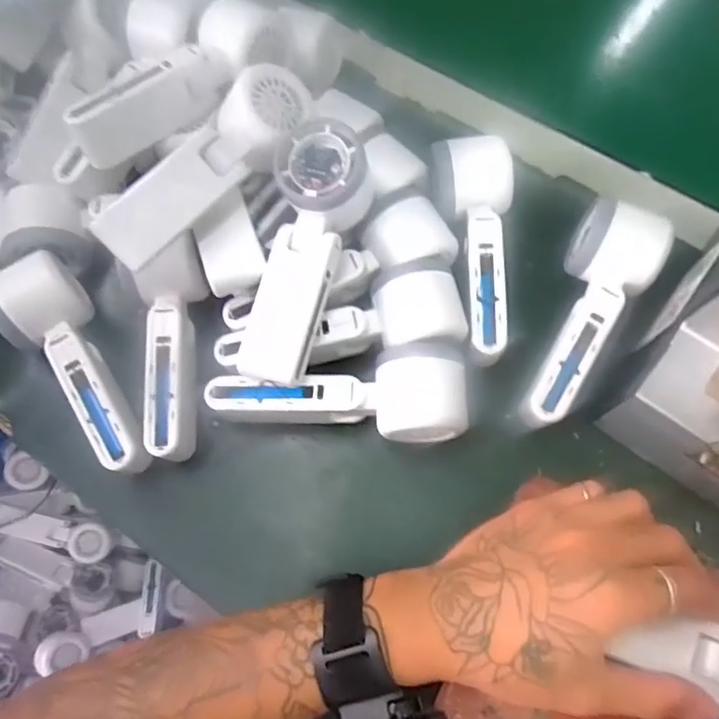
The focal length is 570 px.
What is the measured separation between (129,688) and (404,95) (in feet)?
1.50

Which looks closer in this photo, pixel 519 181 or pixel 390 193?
pixel 390 193

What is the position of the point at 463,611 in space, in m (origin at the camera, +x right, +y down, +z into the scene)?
(0.051, 0.123, 0.280)

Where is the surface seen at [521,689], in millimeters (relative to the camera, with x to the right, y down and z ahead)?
(75, 153, 266)

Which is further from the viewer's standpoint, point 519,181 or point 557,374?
point 519,181

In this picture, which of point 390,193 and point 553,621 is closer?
point 553,621

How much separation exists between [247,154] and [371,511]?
0.829ft

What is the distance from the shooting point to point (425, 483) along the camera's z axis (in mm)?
401

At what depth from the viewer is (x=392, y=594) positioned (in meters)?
0.30

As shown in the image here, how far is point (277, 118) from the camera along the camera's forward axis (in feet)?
1.22

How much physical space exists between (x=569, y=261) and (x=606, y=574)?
22.4 centimetres

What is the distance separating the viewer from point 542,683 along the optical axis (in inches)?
10.38

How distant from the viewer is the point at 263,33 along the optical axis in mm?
393

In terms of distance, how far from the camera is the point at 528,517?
1.005 ft

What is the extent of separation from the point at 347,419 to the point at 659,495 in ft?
0.69

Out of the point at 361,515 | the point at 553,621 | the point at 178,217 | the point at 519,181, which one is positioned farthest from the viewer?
the point at 519,181

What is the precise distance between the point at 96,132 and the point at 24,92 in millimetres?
128

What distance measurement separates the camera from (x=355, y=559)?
39.1 centimetres

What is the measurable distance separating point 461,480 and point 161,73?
0.34m

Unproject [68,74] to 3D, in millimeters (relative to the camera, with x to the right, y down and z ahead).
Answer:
(-210, -206, 414)

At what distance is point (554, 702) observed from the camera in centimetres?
26.6

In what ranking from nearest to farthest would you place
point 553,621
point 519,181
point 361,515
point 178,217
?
point 553,621
point 178,217
point 361,515
point 519,181

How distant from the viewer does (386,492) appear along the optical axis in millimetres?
396
